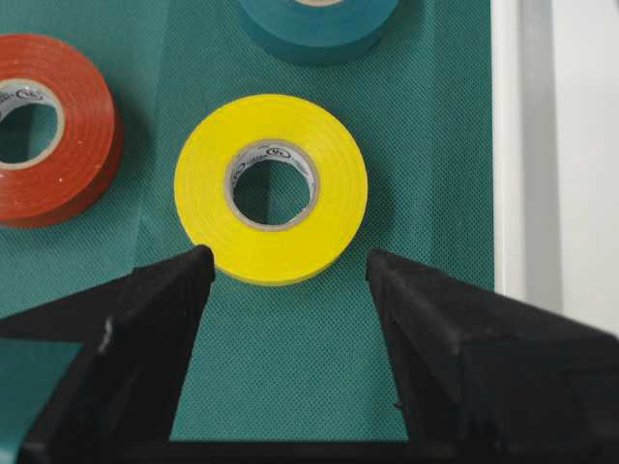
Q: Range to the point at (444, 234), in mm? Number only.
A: 258
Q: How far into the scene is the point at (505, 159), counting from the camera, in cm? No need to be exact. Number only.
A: 22
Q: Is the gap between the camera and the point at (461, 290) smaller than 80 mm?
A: Nope
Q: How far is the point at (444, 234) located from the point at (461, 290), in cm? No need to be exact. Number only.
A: 15
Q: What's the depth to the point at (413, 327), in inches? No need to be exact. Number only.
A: 5
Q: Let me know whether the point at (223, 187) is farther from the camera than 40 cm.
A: Nope
